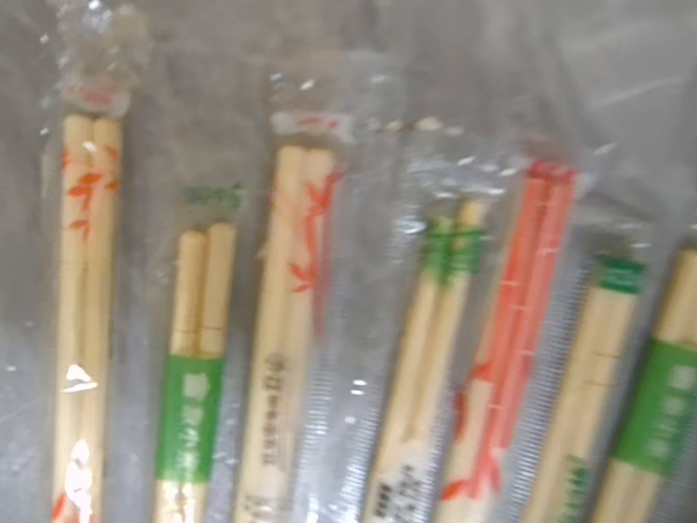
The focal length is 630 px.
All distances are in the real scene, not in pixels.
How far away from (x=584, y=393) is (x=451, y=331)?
0.03 meters

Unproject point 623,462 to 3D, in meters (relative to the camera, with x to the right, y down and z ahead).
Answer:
(0.060, 0.043, 0.153)

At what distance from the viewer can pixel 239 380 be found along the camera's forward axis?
13.7 centimetres

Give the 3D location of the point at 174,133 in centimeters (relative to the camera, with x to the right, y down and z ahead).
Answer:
(-3.7, -2.5, 12.6)

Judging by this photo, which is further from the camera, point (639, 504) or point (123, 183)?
point (639, 504)

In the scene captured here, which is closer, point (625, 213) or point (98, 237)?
point (98, 237)

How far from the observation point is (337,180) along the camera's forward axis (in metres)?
0.13

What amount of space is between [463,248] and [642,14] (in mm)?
56

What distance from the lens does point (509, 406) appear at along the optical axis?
0.14 metres

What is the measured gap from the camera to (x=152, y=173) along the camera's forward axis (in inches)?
4.98

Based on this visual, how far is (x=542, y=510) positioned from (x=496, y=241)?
5.9 cm

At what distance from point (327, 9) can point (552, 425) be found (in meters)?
0.10

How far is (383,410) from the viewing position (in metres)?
0.14

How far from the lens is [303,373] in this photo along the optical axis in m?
0.14

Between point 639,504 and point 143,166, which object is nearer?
point 143,166

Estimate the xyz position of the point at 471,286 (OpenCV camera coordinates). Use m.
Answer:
(0.025, 0.005, 0.143)

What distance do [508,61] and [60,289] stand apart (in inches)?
4.10

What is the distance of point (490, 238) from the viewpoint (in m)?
0.14

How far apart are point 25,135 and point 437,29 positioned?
8.7 cm

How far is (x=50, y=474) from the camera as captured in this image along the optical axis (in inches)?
5.16

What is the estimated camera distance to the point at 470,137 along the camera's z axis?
139 millimetres
